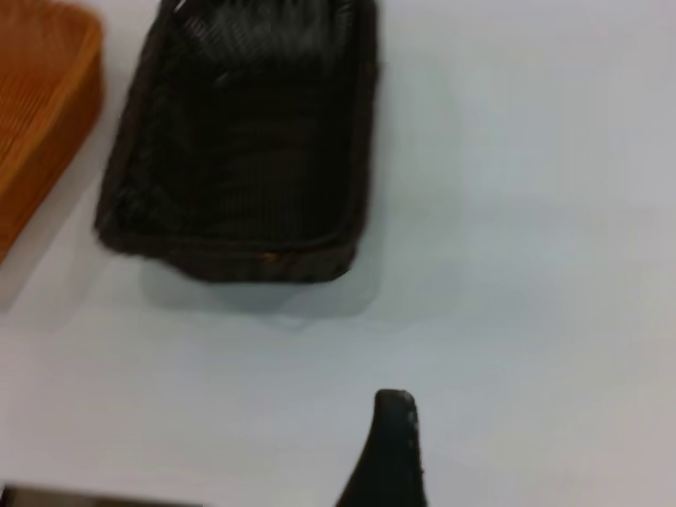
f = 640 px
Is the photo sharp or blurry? The photo is rather blurry, with soft edges throughout.
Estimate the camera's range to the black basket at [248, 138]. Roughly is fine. approx. 601 millimeters
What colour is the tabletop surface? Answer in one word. White
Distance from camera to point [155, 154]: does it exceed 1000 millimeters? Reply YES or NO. NO
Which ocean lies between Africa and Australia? The Indian Ocean
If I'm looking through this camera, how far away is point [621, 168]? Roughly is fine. approx. 551 millimeters
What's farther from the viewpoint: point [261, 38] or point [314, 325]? point [261, 38]
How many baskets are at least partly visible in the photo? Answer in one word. Two
